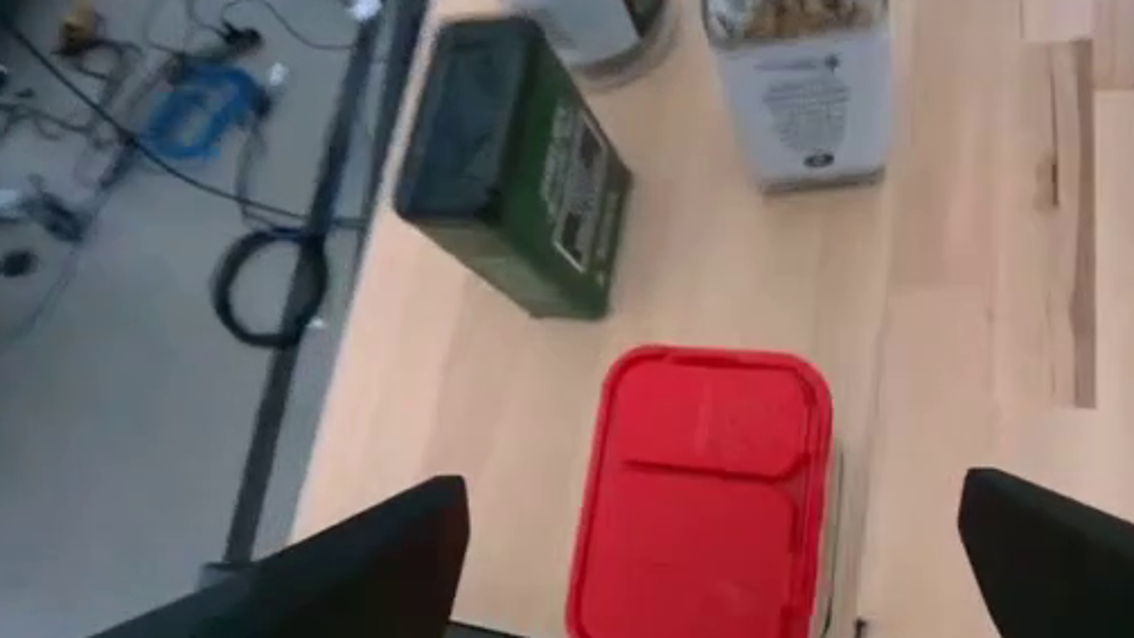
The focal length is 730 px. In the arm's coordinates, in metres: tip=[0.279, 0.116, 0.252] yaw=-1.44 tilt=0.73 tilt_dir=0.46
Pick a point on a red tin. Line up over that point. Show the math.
Red tin: at (697, 515)
Going straight down, the gripper lands at: (758, 531)
Error right in the picture ≈ -0.012 m
Error up in the picture ≈ 0.004 m
Picture right, in the arm's axes = (cos(yaw), sin(yaw)) = (cos(-1.44), sin(-1.44)) = (0.130, -0.991)
Picture up, in the arm's axes = (-sin(yaw), cos(yaw)) = (0.991, 0.130)
Move = error right × picture right + error up × picture up = -0.012 × (0.130, -0.991) + 0.004 × (0.991, 0.130) = (0.002, 0.012) m
Goal = tip + move = (0.279, 0.116) + (0.002, 0.012) = (0.281, 0.128) m
Distance to move = √(0.002² + 0.012²) = 0.012 m
Lined up to begin with (within 0.02 m)? 0.012 < 0.02, so yes
